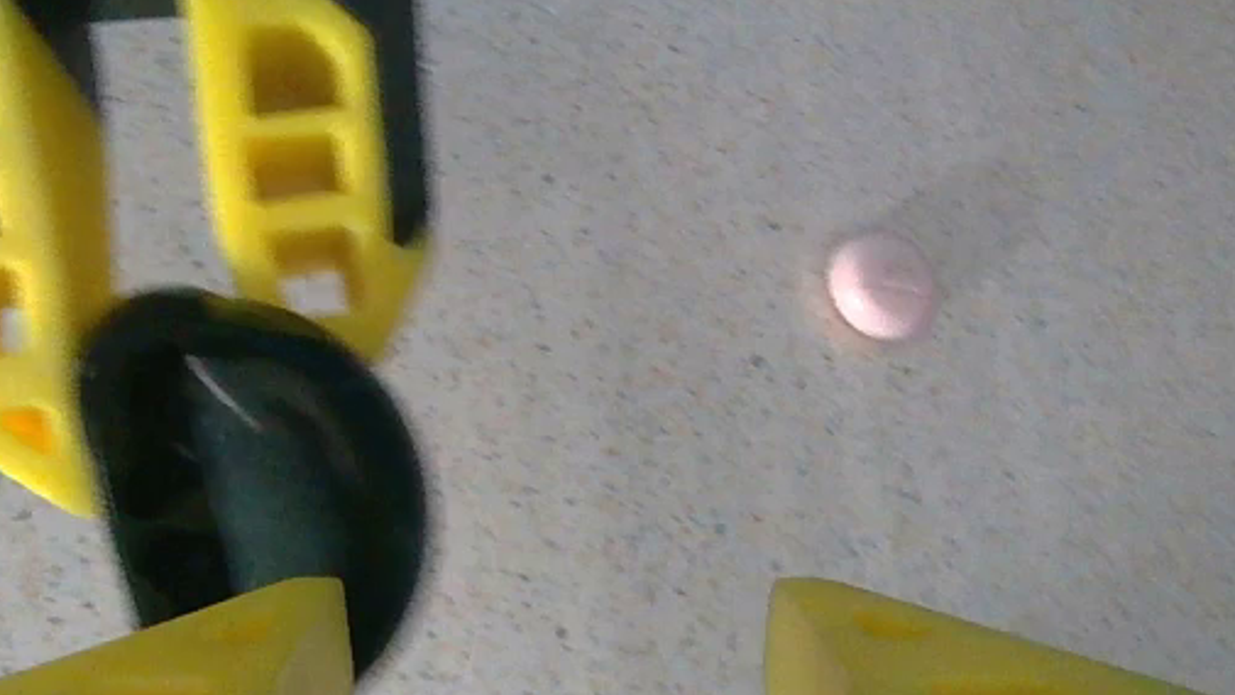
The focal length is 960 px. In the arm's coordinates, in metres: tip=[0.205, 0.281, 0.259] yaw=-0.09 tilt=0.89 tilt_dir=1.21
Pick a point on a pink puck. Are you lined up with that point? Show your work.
Pink puck: pixel (884, 287)
Where the gripper would land if lowered straight down: (318, 649)
Offset right in the image ≈ 0.221 m
Offset up in the image ≈ 0.143 m
Image right, in the arm's axes = (cos(yaw), sin(yaw)) = (cos(-0.09), sin(-0.09)) = (0.996, -0.090)
Image up, in the arm's axes = (-sin(yaw), cos(yaw)) = (0.090, 0.996)
Move = offset right × image right + offset up × image up = 0.221 × (0.996, -0.090) + 0.143 × (0.090, 0.996) = (0.233, 0.123) m
Target = tip + move = (0.205, 0.281) + (0.233, 0.123) = (0.438, 0.404) m
Length of the move = √(0.233² + 0.123²) = 0.263 m
Lined up (within 0.02 m)? 0.263 ≥ 0.02, so no
